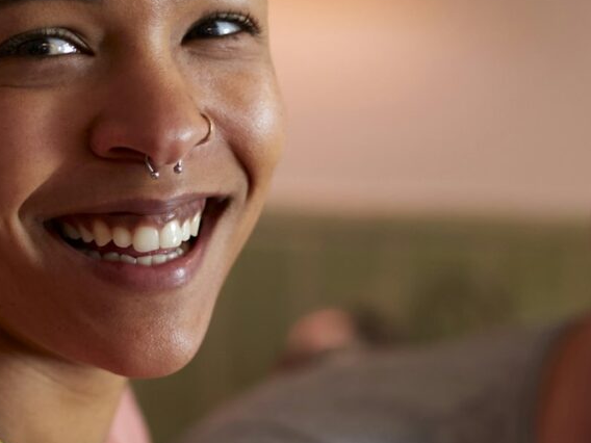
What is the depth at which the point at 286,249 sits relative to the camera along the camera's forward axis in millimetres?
2471

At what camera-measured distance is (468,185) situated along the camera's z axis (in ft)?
9.62

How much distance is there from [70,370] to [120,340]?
99 mm

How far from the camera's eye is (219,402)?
245cm

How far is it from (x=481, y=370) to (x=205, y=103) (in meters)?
1.01

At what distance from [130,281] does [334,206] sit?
1691 mm

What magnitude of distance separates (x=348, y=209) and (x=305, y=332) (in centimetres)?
23

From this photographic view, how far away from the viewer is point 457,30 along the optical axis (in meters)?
2.86

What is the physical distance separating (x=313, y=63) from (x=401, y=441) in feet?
4.39

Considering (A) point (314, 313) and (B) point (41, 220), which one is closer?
(B) point (41, 220)

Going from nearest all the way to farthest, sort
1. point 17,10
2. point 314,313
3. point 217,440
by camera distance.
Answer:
point 17,10 < point 217,440 < point 314,313

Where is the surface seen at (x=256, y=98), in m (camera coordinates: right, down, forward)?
(-0.02, -0.07, 0.86)

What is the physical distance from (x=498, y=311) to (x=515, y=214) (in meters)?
0.15

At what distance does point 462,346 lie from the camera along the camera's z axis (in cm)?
186

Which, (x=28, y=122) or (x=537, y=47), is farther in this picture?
(x=537, y=47)

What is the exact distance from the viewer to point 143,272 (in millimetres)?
830

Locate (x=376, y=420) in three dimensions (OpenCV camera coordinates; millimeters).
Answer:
(83, 207, 1670)

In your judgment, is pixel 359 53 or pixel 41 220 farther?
pixel 359 53

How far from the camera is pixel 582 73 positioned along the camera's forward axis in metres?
2.89

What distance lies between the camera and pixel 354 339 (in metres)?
2.45

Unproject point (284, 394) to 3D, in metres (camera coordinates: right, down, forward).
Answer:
(-0.01, 0.19, 1.74)

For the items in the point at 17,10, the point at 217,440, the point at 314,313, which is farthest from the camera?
the point at 314,313

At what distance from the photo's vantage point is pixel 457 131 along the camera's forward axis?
9.57 ft
